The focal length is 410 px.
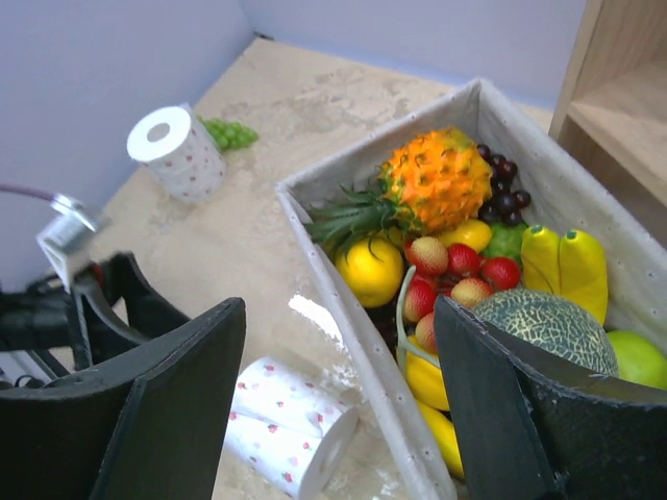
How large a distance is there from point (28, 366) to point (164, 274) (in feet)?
0.807

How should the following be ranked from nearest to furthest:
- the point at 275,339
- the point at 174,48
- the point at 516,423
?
the point at 516,423 < the point at 275,339 < the point at 174,48

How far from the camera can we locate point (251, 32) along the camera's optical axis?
2.910 ft

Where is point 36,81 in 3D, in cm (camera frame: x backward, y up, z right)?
(-61.4, 26.5, -46.2)

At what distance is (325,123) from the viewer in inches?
27.65

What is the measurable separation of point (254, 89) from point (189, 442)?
796mm

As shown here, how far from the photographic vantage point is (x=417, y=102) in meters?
0.674

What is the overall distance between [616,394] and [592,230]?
356 mm

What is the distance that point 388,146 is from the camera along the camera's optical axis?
17.13 inches

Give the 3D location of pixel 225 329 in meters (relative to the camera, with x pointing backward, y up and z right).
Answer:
(-0.124, -0.022, -0.035)

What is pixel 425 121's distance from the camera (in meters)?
0.431

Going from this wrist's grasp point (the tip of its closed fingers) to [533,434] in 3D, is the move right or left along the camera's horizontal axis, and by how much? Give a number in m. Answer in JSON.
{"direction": "right", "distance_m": 0.035}

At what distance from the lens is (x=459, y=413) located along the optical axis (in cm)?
11.7

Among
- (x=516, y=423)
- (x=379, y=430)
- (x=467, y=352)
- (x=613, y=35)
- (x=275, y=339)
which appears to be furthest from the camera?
(x=275, y=339)

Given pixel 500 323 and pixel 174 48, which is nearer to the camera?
pixel 500 323

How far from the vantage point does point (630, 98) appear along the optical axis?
0.334m

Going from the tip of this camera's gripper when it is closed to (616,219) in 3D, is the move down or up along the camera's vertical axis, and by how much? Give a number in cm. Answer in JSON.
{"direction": "up", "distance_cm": 4.8}

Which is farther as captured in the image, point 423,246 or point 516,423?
point 423,246

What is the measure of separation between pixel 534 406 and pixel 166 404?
0.233ft

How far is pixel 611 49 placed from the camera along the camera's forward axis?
314 mm

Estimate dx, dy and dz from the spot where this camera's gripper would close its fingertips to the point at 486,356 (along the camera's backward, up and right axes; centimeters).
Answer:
(5.6, -0.5, 3.4)

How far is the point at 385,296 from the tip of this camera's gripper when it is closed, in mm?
296

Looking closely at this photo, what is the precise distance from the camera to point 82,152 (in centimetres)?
70.6

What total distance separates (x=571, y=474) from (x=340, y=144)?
0.649 metres

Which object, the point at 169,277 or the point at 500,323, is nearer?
the point at 500,323

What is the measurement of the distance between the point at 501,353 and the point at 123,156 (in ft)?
2.753

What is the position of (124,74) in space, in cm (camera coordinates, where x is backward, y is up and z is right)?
(-71.0, 31.9, -38.1)
